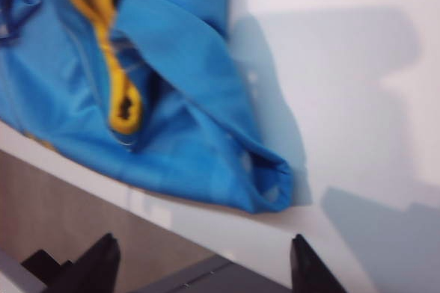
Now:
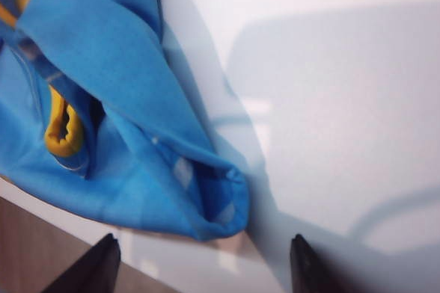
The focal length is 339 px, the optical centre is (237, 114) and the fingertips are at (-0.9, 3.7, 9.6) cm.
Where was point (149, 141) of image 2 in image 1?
[224, 136]
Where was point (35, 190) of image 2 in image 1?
[80, 157]
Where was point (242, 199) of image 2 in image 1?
[288, 186]
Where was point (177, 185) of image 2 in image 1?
[244, 173]
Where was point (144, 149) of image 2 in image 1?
[220, 142]
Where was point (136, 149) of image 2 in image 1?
[214, 141]
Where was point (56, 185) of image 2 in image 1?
[103, 155]
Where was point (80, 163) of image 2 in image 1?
[132, 139]
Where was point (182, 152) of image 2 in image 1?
[249, 147]
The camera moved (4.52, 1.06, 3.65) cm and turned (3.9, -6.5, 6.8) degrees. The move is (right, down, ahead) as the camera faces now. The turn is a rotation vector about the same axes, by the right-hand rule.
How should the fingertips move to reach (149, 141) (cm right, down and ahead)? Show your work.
Match in image 1: (224, 136)
Lens distortion: small
Corrected for the turn = (224, 136) rotated by (-3.9, 6.5, -6.8) degrees = (267, 158)
Disparity in x = 267 - 149 = 118 px
Pixels from centre = 267 - 237 = 30 px
Depth = (focal length * move right - pixels from centre * move ahead) / disparity = (339 * 4.52 - 30 * 3.65) / 118 = (1532.28 - 109.5) / 118 = 1422.78 / 118 = 12.1 cm
Right of the camera = (x - centre x) * depth / focal length = (149 - 237) * 12.1 / 339 = -3.1 cm
Down from the camera = (y - centre y) * depth / focal length = (141 - 114) * 12.1 / 339 = 1.0 cm
From the fingertips = (right, down, depth) - fingertips = (-3.1, 1.0, 12.1) - (-0.9, 3.7, 9.6) = (-2.2, -2.7, 2.5) cm
Is that point where the fingertips would close? no
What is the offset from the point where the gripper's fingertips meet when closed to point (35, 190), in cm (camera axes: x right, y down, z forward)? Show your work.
Match in image 1: (80, 157)
Lens distortion: small
Corrected for the turn = (80, 157) rotated by (-3.9, 6.5, -6.8) degrees = (130, 194)
Disparity in x = 130 - 35 = 95 px
Pixels from centre = 130 - 237 = -107 px
Depth = (focal length * move right - pixels from centre * move ahead) / disparity = (339 * 4.52 - (-107) * 3.65) / 95 = (1532.28 - (-390.55)) / 95 = 1922.83 / 95 = 20.2 cm
Right of the camera = (x - centre x) * depth / focal length = (35 - 237) * 20.2 / 339 = -12.0 cm
Down from the camera = (y - centre y) * depth / focal length = (190 - 114) * 20.2 / 339 = 4.5 cm
From the fingertips = (right, down, depth) - fingertips = (-12.0, 4.5, 20.2) - (-0.9, 3.7, 9.6) = (-11.1, 0.8, 10.6) cm
Is that point where the fingertips would close? no
